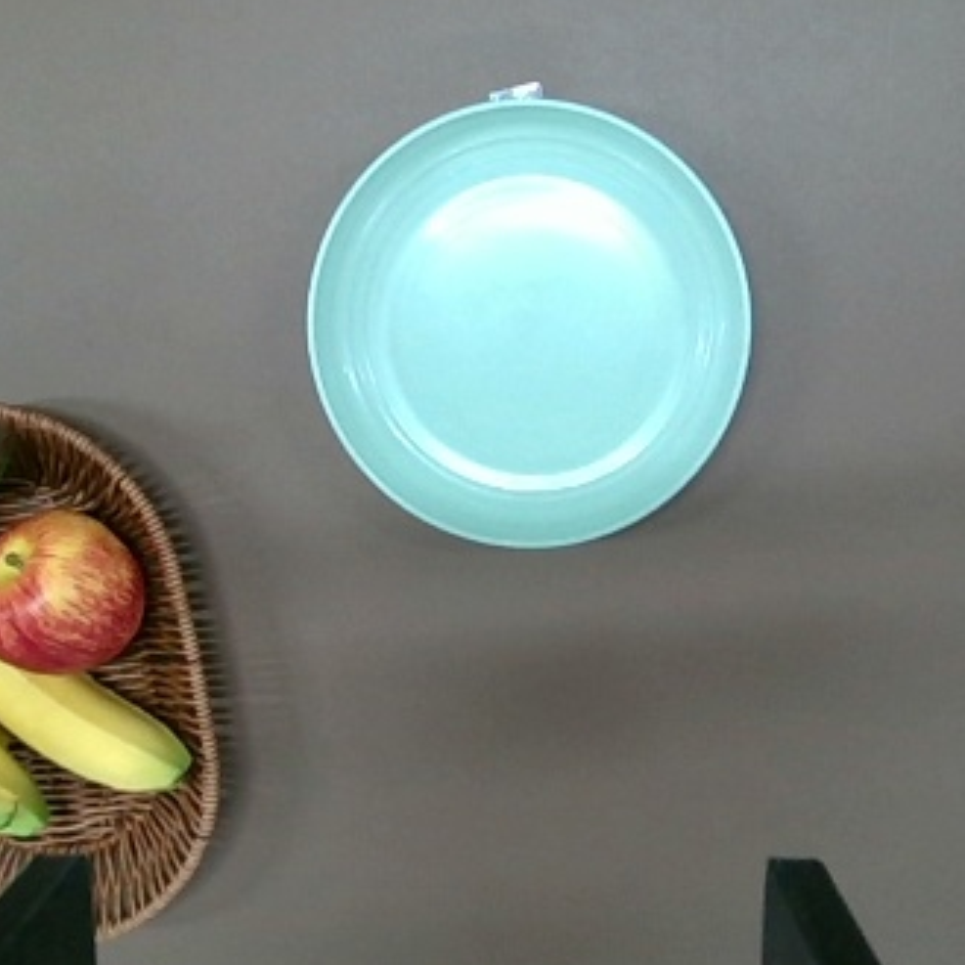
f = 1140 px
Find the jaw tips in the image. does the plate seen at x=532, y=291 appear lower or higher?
higher
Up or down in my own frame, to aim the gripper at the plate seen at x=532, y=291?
up
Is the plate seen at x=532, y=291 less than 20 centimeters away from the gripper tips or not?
no
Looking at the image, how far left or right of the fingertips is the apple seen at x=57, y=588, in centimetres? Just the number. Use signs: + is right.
-18.7
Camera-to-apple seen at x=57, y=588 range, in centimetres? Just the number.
49.9
